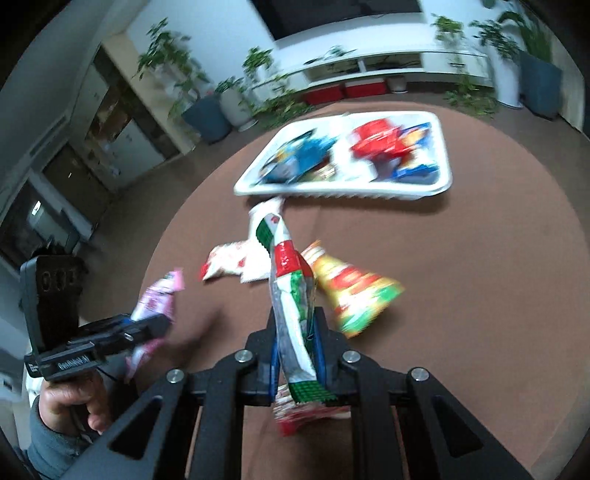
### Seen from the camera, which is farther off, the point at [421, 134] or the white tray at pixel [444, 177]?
the point at [421, 134]

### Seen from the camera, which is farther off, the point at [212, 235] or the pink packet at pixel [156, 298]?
the point at [212, 235]

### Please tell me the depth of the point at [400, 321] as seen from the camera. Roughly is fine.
6 inches

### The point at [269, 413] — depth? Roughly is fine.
6 inches

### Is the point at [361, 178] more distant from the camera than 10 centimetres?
yes

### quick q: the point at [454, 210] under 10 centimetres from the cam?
no

